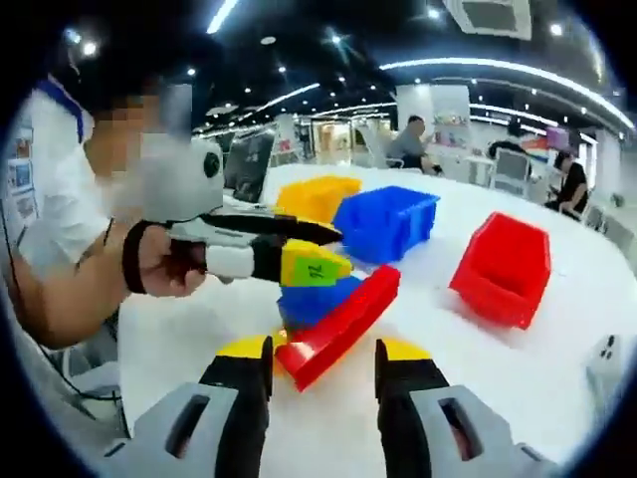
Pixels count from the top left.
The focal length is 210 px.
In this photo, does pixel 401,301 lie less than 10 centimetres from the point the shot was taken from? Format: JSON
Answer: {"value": false}
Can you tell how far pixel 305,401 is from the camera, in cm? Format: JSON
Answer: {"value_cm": 13}
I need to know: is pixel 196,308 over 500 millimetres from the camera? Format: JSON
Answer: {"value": false}
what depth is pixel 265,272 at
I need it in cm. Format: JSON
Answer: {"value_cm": 13}
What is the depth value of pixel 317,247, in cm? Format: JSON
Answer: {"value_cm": 14}
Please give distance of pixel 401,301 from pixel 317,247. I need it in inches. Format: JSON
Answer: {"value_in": 6}
